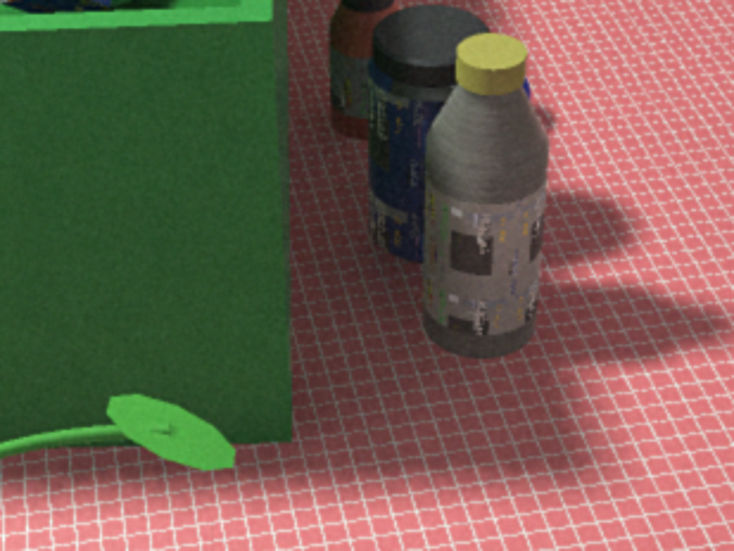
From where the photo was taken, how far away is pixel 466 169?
2.291ft

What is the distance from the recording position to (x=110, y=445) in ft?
2.355

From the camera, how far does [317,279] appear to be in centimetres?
81.2

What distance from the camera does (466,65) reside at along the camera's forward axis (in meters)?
0.681

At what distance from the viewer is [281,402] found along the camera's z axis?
0.705 metres

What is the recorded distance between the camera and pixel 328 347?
771 mm

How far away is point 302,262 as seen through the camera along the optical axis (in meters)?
0.822

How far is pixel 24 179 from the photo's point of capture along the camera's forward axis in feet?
2.040
